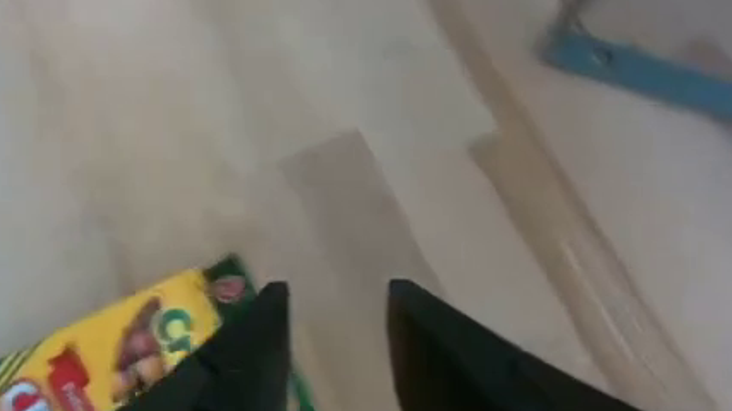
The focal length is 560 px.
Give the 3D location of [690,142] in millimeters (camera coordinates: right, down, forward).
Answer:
(110, -21, 206)

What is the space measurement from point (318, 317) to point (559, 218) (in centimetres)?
8.6

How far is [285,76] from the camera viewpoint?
7.68 inches

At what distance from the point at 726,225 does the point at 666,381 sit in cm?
5.7

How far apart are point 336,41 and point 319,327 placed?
100 millimetres

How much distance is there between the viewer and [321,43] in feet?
0.66

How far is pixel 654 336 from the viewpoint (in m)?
0.19

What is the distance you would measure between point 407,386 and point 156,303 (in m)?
0.09

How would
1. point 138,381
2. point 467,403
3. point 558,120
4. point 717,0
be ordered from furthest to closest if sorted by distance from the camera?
point 717,0 → point 558,120 → point 138,381 → point 467,403

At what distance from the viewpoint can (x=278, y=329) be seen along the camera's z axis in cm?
8.3

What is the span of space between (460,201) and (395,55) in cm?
5.7

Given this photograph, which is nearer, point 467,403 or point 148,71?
point 467,403

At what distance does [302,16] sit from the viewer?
0.662 ft

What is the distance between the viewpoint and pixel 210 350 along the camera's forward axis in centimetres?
7.3

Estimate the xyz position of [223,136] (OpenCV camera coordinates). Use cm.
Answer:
(-4.9, -2.4, 18.7)

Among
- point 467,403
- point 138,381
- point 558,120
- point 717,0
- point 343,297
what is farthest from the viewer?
point 717,0

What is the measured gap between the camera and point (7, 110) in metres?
0.18

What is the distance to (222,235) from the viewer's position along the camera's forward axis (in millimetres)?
178

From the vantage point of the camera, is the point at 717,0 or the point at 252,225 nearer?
the point at 252,225

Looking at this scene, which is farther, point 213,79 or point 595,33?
point 595,33

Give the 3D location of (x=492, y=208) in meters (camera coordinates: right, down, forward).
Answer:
(0.041, 0.001, 0.192)

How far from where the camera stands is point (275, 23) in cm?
20.0
